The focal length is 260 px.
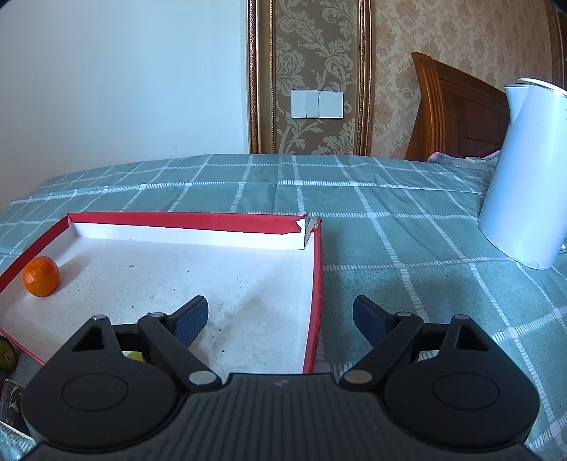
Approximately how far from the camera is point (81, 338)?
65 mm

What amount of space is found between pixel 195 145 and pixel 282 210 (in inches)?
23.02

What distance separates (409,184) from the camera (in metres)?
0.42

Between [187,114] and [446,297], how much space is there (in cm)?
80.8

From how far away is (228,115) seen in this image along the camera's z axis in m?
0.76

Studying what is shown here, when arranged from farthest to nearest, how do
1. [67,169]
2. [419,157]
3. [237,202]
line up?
[419,157], [67,169], [237,202]

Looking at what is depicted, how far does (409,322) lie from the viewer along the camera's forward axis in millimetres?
82

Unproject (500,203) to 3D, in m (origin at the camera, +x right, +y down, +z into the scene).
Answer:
(0.282, -0.042, 0.252)

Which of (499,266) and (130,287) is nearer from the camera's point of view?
(130,287)

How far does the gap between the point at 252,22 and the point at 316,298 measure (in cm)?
74.1

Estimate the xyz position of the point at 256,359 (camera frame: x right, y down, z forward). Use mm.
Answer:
(-16, 79, 157)

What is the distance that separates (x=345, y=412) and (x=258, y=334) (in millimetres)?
137

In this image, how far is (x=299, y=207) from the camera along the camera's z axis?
341 mm

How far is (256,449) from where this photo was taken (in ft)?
0.12

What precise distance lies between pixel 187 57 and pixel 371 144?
0.71 meters

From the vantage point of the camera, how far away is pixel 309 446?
37 millimetres

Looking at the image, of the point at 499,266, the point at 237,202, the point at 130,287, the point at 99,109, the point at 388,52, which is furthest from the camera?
the point at 388,52

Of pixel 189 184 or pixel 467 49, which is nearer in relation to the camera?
pixel 189 184

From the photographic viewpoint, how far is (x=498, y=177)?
0.840 feet

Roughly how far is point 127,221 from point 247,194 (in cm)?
17.3

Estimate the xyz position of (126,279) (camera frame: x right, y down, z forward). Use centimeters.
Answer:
(-14.5, 4.1, 21.6)

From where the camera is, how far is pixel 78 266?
227 mm
